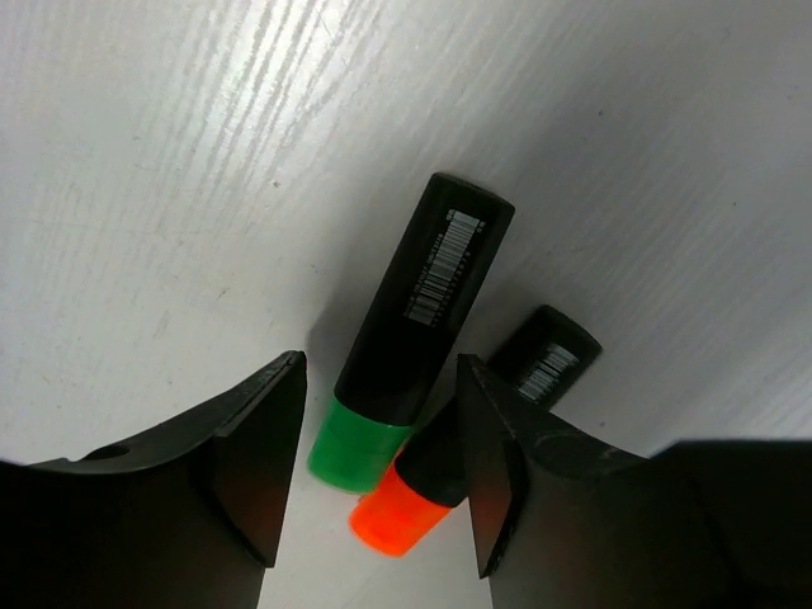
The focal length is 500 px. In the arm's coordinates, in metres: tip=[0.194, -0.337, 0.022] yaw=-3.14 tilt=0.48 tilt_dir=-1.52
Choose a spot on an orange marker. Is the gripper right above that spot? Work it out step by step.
Orange marker: at (404, 511)
Going straight down, the gripper lands at: (378, 365)
Error right in the picture ≈ 0.008 m
Error up in the picture ≈ -0.055 m
Picture right, in the arm's axes = (cos(yaw), sin(yaw)) = (cos(-3.14), sin(-3.14)) = (-1.000, -0.002)
Picture up, in the arm's axes = (-sin(yaw), cos(yaw)) = (0.002, -1.000)
Move = error right × picture right + error up × picture up = 0.008 × (-1.000, -0.002) + (-0.055) × (0.002, -1.000) = (-0.008, 0.055) m
Target = tip + move = (0.194, -0.337) + (-0.008, 0.055) = (0.186, -0.282) m
Length of the move = √((-0.008)² + 0.055²) = 0.056 m
Lined up (within 0.02 m)? 0.056 ≥ 0.02, so no
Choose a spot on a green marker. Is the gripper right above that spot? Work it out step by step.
Green marker: at (406, 336)
Going straight down, the gripper lands at: (378, 365)
Error right in the picture ≈ 0.008 m
Error up in the picture ≈ 0.012 m
Picture right, in the arm's axes = (cos(yaw), sin(yaw)) = (cos(-3.14), sin(-3.14)) = (-1.000, -0.002)
Picture up, in the arm's axes = (-sin(yaw), cos(yaw)) = (0.002, -1.000)
Move = error right × picture right + error up × picture up = 0.008 × (-1.000, -0.002) + 0.012 × (0.002, -1.000) = (-0.008, -0.012) m
Target = tip + move = (0.194, -0.337) + (-0.008, -0.012) = (0.186, -0.349) m
Length of the move = √((-0.008)² + (-0.012)²) = 0.014 m
Lined up (within 0.02 m)? 0.014 < 0.02, so yes
